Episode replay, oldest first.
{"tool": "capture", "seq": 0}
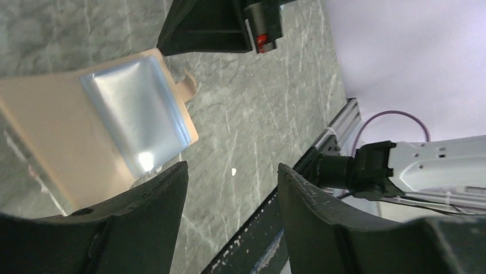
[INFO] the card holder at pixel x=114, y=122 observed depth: 0.219 m
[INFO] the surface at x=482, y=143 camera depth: 0.296 m
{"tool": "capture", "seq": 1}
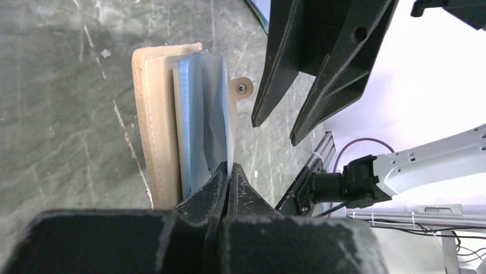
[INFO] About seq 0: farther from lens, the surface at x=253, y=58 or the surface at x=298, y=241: the surface at x=253, y=58
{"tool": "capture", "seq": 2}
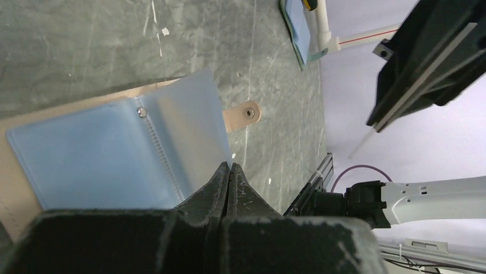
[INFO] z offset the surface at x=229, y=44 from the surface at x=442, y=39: 0.112 m
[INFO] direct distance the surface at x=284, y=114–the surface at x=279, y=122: 0.025 m
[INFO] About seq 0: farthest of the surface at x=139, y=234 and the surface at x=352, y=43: the surface at x=352, y=43
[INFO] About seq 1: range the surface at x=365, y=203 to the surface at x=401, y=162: 0.099 m
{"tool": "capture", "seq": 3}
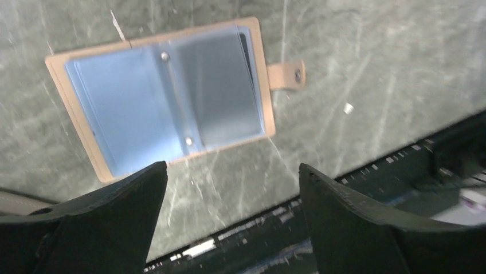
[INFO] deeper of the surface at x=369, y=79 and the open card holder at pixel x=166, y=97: the surface at x=369, y=79
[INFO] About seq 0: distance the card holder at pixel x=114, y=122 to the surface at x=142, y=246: 0.167 m
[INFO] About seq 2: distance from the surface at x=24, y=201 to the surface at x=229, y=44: 0.228 m
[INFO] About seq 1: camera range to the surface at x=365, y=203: 0.456 m
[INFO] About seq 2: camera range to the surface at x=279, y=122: 0.402 m
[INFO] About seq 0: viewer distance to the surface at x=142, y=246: 0.081 m
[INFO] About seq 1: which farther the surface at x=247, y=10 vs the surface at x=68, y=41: the surface at x=247, y=10
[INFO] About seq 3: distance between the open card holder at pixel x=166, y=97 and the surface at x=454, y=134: 0.336 m
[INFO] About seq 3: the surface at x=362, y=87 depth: 0.248 m
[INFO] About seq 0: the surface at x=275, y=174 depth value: 0.392 m
